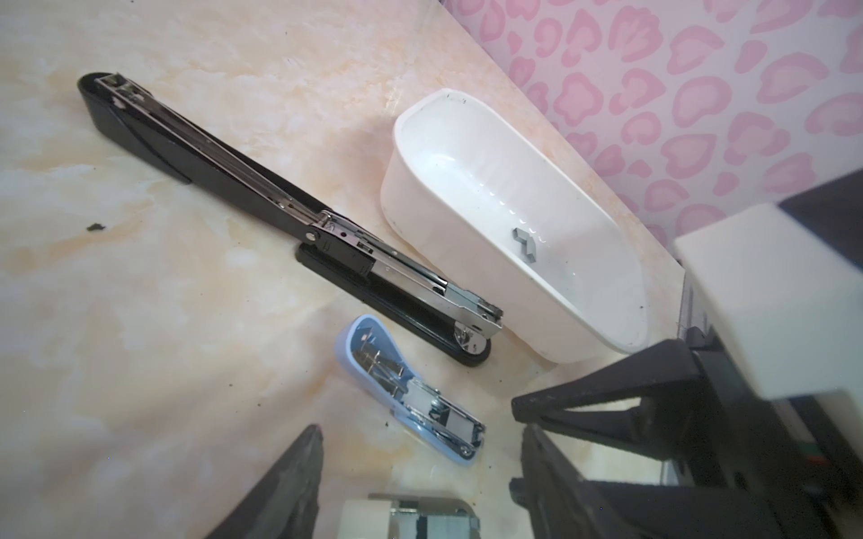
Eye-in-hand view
Would telling the robot to swing its gripper rightward in the camera frame send it toward it or away from it, with respect to the staples? toward it
Should someone push the staples leftward, as the camera sees it, to bring it within the gripper's reach? yes
